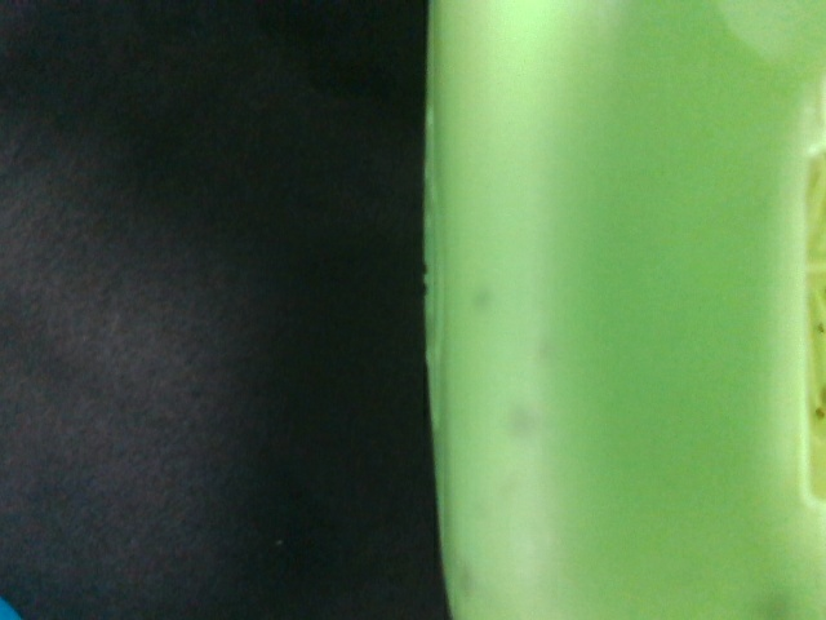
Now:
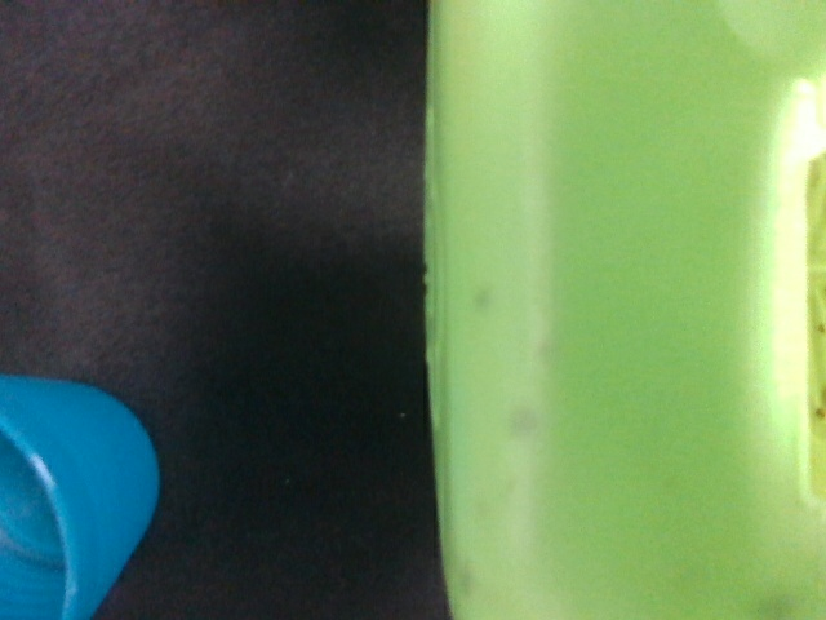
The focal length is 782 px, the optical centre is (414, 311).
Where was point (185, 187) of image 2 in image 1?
[13, 351]
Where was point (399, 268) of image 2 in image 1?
[250, 389]
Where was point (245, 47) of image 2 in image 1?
[48, 196]
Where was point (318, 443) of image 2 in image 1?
[200, 587]
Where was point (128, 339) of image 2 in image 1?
out of view
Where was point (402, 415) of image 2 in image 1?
[281, 540]
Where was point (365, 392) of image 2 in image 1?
[240, 524]
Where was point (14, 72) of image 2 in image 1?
out of view
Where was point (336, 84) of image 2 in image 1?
[148, 216]
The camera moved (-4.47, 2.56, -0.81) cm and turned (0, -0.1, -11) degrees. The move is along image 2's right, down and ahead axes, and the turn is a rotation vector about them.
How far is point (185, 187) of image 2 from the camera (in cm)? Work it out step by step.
Match in image 1: (13, 351)
Lens distortion: small
Corrected for the turn = (13, 351) rotated by (0, 0.1, 11) degrees = (14, 274)
Disparity in x = 14 - 185 = -171 px
Pixels from centre = 14 - 414 = -400 px
Depth = (focal length * move right - pixels from centre * move ahead) / disparity = (782 * (-4.47) - (-400) * (-0.81)) / (-171) = (-3495.54 - 324) / (-171) = -3819.54 / (-171) = 22.3 cm
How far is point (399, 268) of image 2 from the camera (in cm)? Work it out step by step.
Match in image 1: (250, 389)
Lens distortion: small
Corrected for the turn = (250, 389) rotated by (0, 0.1, 11) degrees = (240, 356)
Disparity in x = 240 - 399 = -159 px
Pixels from centre = 240 - 414 = -174 px
Depth = (focal length * move right - pixels from centre * move ahead) / disparity = (782 * (-4.47) - (-174) * (-0.81)) / (-159) = (-3495.54 - 140.94) / (-159) = -3636.48 / (-159) = 22.9 cm
